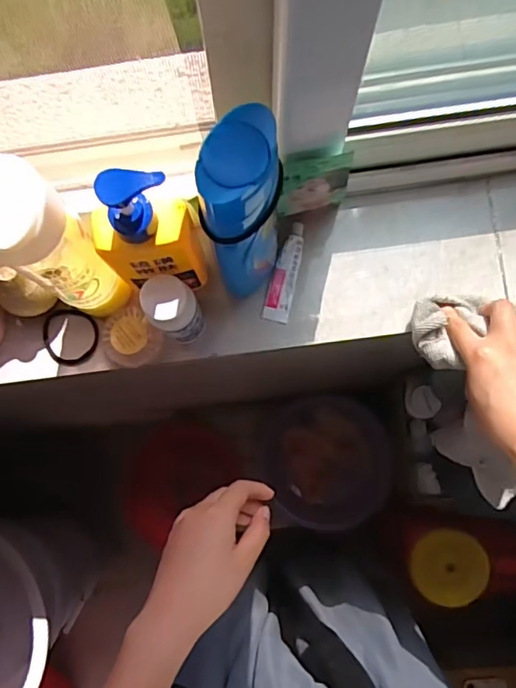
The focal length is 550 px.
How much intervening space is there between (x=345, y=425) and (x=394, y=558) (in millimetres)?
261

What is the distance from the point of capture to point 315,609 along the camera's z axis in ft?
2.288

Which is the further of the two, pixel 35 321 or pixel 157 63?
pixel 157 63

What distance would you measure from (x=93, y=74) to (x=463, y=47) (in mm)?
377

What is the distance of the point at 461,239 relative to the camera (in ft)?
1.733

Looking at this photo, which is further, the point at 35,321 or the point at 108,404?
the point at 108,404

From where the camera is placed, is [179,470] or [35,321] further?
[179,470]

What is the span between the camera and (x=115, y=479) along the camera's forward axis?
118.0 centimetres

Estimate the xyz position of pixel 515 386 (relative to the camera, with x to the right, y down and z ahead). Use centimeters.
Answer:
(19.5, 3.3, 42.6)

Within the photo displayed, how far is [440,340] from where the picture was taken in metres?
0.481

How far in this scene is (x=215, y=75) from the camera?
0.362 metres

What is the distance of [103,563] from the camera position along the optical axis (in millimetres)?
1180

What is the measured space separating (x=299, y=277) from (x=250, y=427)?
62.9 centimetres

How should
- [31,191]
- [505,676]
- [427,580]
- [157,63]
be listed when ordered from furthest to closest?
[505,676] → [427,580] → [157,63] → [31,191]

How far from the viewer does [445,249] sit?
1.724ft

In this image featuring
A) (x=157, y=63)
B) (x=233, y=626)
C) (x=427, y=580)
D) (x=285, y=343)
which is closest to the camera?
(x=285, y=343)

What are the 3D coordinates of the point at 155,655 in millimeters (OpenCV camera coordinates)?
(-67, 204, 346)

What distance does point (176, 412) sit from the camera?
1140mm

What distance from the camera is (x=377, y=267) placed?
523 mm

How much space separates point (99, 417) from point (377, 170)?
0.830 metres

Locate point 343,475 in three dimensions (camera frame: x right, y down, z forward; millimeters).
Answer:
(163, 253, 1050)

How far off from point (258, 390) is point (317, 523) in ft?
0.928

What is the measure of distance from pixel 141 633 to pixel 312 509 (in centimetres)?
74.8
